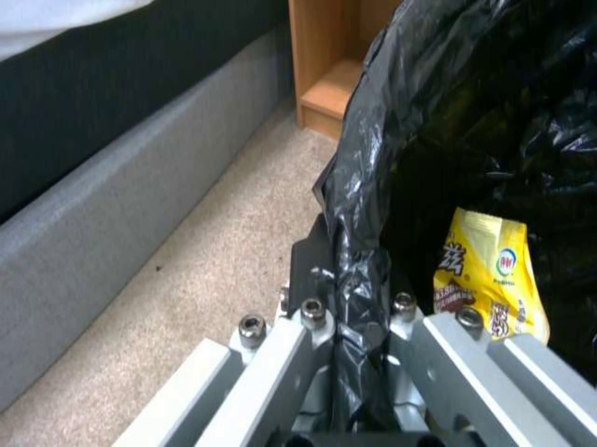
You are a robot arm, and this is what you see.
(1) Point 166,188 is it farther from camera than point 47,280?
Solution: yes
(2) Estimate the depth separation of point 283,183 relative to point 112,128. Measure in millimeters. A rough figure will do.
Solution: approx. 225 millimeters
(3) Depth estimate for point 93,28, please. Measure in millimeters. A rough figure will do.
Solution: approx. 375 millimeters
(4) Please verify whether the lens is less than 700 millimeters from point 140,22.
Solution: yes
(5) Determine the distance from point 93,28 to point 34,205. Measure in millimeters. A rough figure will do.
Solution: approx. 195 millimeters
(6) What distance is point 34,205 from the camera at in millimeters? A rough figure will do.
Solution: approx. 402 millimeters
